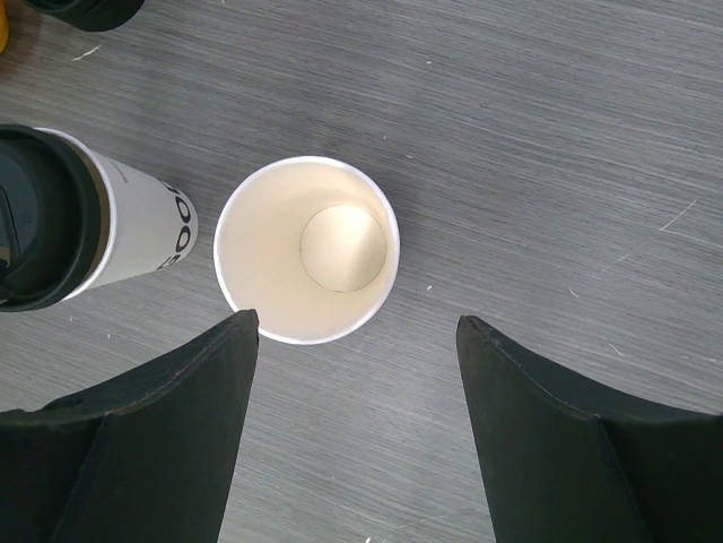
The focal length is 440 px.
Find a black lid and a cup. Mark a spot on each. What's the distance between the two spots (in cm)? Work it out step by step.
Black lid: at (49, 192), depth ~ 20.0 cm
Cup: at (307, 240), depth ~ 30.9 cm
Offset in the image plane ~ 10.6 cm
Depth offset = 30.9 - 20.0 = 10.9 cm
Distance = sqrt(offset in the image plane**2 + depth offset**2) = sqrt(10.6**2 + 10.9**2) = 15.2 cm
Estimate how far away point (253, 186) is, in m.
0.208
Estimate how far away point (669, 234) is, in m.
0.285
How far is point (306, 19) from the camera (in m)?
0.306
